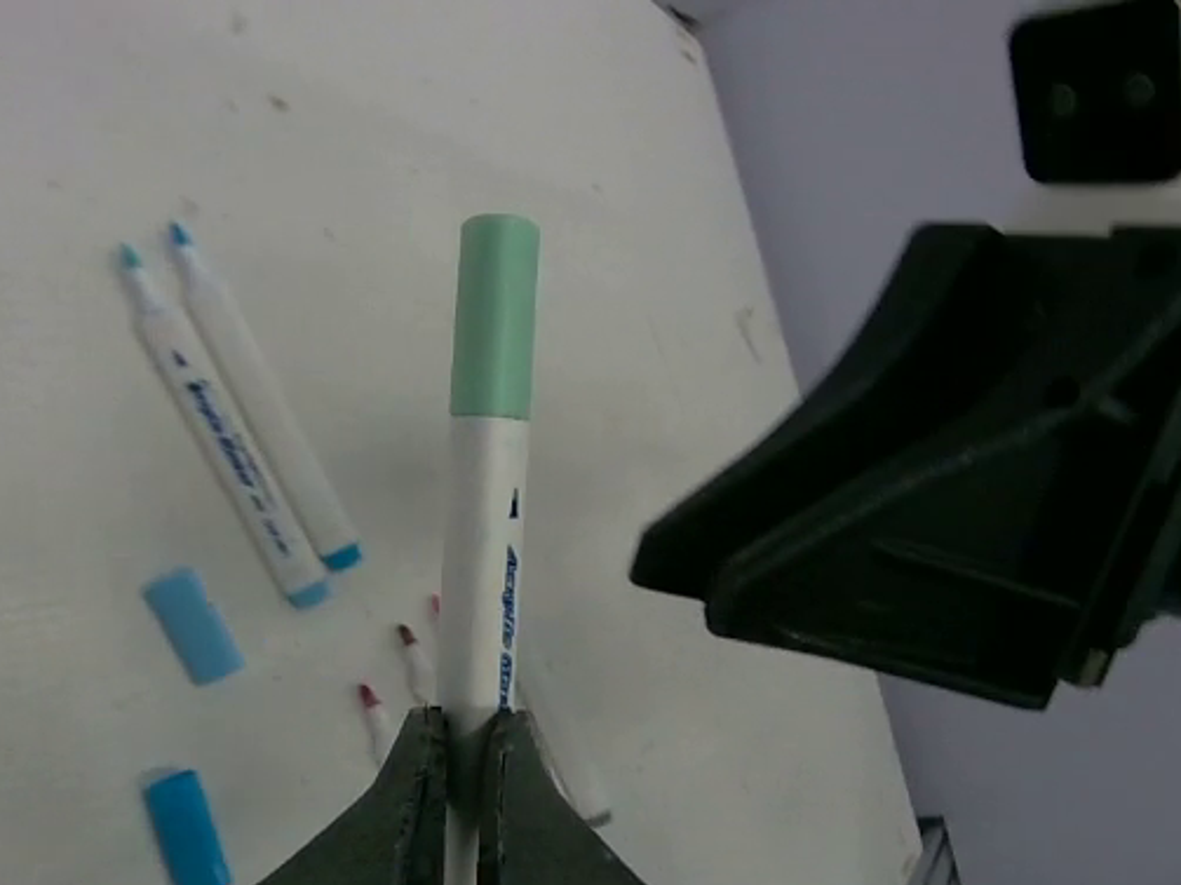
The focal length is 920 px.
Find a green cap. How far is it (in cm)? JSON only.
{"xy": [491, 318], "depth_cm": 13.8}
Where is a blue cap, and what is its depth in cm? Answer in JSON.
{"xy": [179, 811], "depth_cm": 22.3}
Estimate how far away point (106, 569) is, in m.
0.23
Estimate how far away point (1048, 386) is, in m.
0.18
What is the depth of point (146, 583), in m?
0.24
